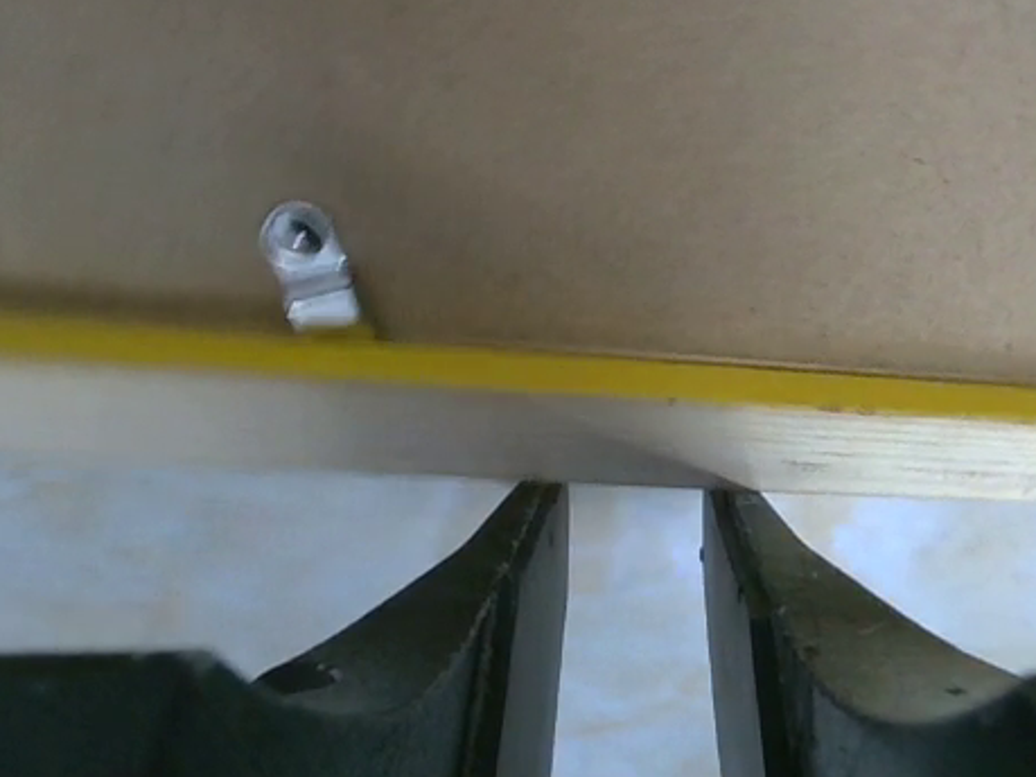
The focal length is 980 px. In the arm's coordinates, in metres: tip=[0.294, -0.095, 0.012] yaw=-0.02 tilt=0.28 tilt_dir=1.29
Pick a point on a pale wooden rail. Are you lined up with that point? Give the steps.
Pale wooden rail: pixel (1016, 443)
Where the gripper would land: (634, 469)
Offset right in the picture ≈ 0.059 m
Offset up in the picture ≈ 0.003 m
Picture right, in the arm's axes = (cos(yaw), sin(yaw)) = (cos(-0.02), sin(-0.02)) = (1.000, -0.020)
Picture up, in the arm's axes = (-sin(yaw), cos(yaw)) = (0.020, 1.000)
Move = offset right * picture right + offset up * picture up = 0.059 * (1.000, -0.020) + 0.003 * (0.020, 1.000) = (0.059, 0.002) m
New position = tip + move = (0.294, -0.095) + (0.059, 0.002) = (0.353, -0.093) m
Length of the move = sqrt(0.059^2 + 0.002^2) = 0.059 m
Lined up (within 0.02 m)? 0.059 >= 0.02, so no
